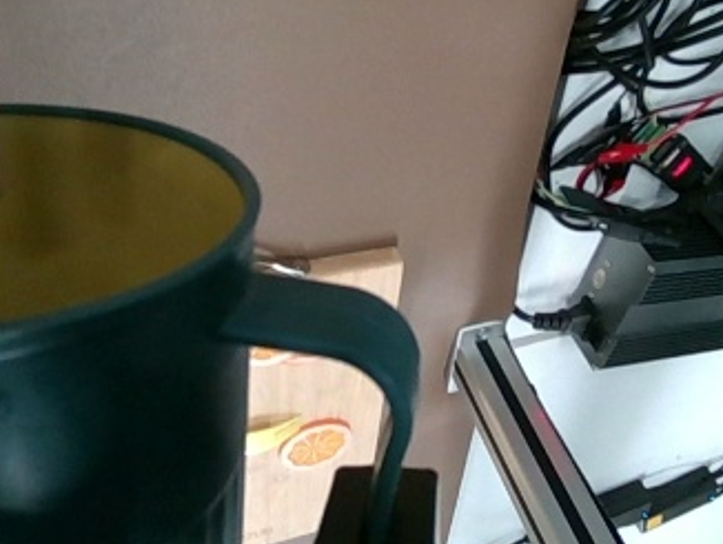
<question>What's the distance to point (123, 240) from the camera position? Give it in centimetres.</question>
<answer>Around 14.9 cm</answer>
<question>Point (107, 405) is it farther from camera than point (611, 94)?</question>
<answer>No</answer>
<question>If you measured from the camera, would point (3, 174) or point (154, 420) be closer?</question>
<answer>Point (154, 420)</answer>
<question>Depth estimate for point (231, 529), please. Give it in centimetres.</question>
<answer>Around 13.9 cm</answer>
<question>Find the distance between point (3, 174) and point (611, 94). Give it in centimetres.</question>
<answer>Around 46.6 cm</answer>
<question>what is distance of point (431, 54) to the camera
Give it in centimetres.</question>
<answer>Around 46.8 cm</answer>
